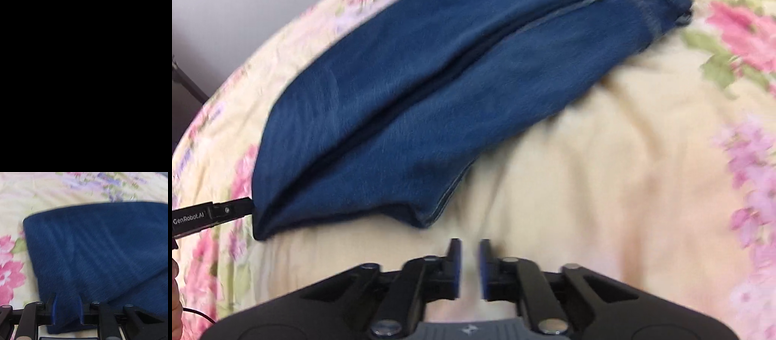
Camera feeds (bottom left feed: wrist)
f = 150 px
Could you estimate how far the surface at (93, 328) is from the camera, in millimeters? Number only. 183
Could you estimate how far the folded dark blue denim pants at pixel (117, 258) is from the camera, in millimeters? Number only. 259
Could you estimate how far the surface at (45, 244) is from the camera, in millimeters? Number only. 242
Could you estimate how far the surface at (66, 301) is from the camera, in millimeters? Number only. 189
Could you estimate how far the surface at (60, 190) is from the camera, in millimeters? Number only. 384
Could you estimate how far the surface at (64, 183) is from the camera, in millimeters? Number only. 411
